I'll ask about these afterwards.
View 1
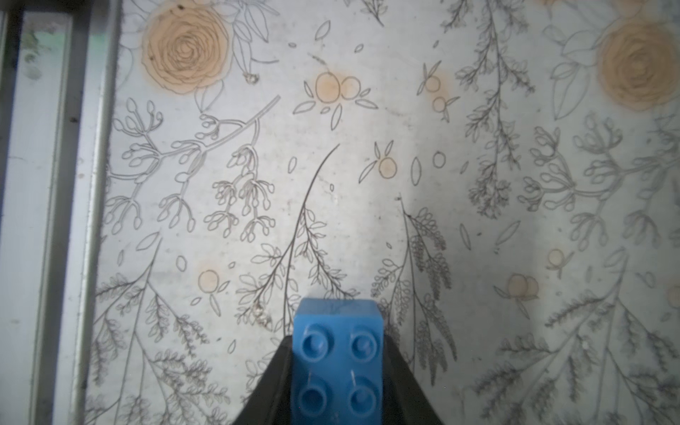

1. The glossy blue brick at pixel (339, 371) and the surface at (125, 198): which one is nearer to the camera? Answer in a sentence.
The glossy blue brick at pixel (339, 371) is closer to the camera.
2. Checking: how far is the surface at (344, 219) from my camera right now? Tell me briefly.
About 4.1 in.
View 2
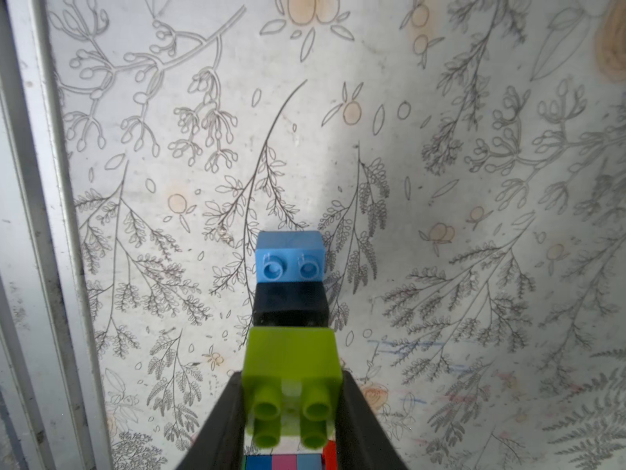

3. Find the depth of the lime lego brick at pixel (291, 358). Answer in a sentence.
It's roughly 3.5 in from the lens.
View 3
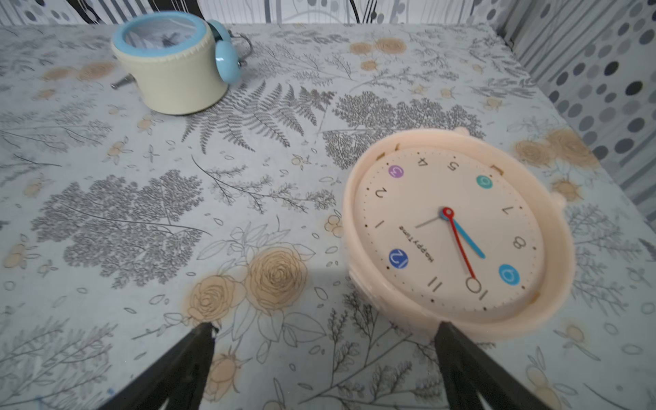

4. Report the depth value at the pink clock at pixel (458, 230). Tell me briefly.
About 5.2 in from the camera.
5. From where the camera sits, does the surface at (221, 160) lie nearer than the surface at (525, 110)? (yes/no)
yes
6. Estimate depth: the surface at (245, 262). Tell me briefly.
Maybe 6.1 in.
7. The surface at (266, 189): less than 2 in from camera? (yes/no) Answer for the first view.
no
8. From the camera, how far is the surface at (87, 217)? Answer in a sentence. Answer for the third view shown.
I'd estimate 6.8 in.
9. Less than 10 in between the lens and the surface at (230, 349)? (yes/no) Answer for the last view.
yes
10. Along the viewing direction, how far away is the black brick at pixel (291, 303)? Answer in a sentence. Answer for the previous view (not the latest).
I'd estimate 4.5 in.
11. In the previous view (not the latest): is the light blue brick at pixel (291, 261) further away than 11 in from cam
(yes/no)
no
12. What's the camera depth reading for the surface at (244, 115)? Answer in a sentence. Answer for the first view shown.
I'd say 4.1 in.
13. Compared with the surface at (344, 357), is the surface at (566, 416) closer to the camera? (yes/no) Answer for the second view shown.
no
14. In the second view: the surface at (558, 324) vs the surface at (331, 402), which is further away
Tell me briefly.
The surface at (558, 324), by depth.
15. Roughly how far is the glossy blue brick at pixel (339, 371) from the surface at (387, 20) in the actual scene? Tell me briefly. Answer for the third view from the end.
Approximately 5.3 in.
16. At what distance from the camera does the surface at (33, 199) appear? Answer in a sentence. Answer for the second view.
Its depth is about 4.5 in.
